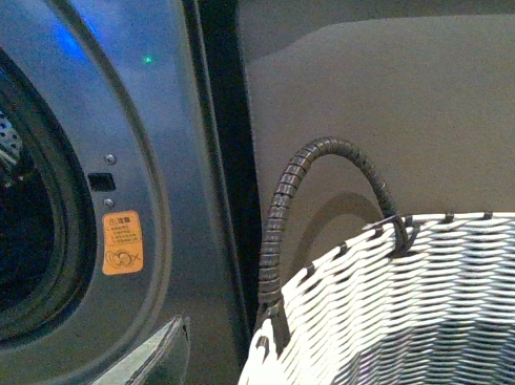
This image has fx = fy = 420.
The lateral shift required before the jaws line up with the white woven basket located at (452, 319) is 4.8 in to the right.
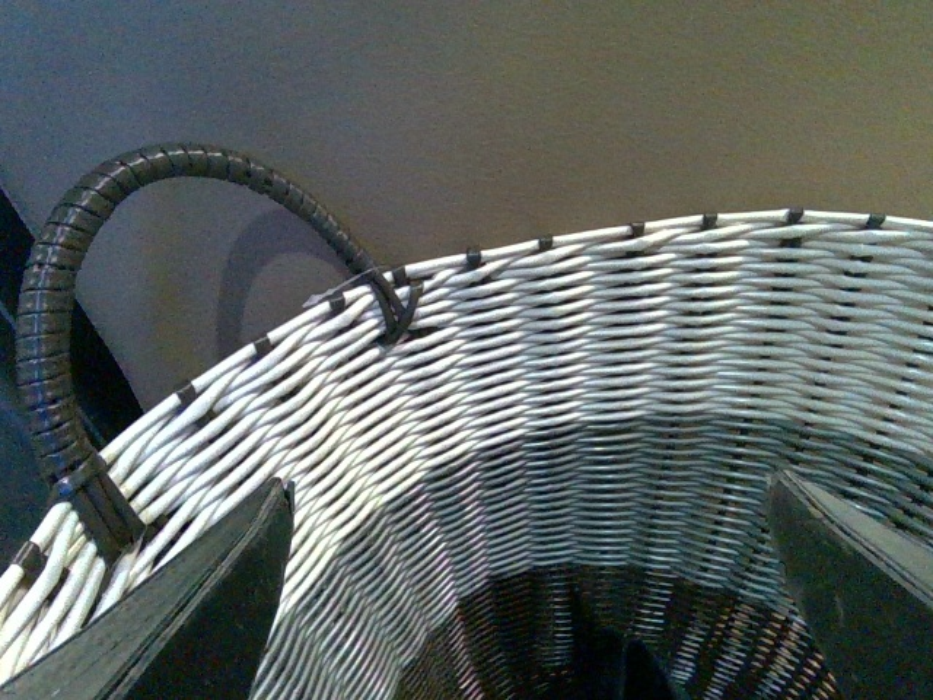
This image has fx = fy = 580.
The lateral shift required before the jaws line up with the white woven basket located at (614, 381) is 2.8 in to the right.
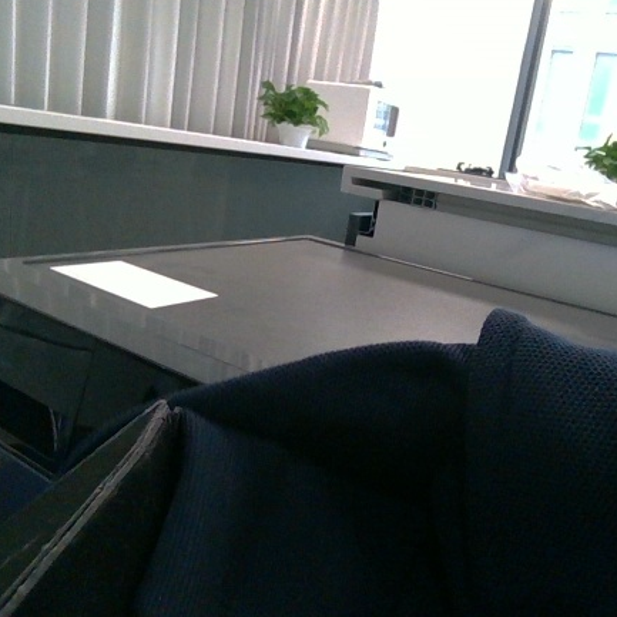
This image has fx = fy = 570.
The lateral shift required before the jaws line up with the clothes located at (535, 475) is 0.7 in to the right.
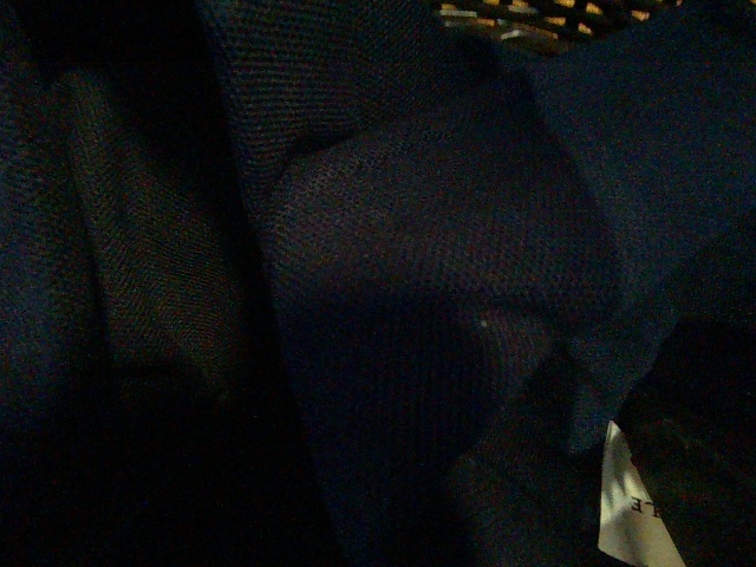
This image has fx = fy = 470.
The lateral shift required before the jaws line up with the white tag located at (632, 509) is 1.7 in to the right.
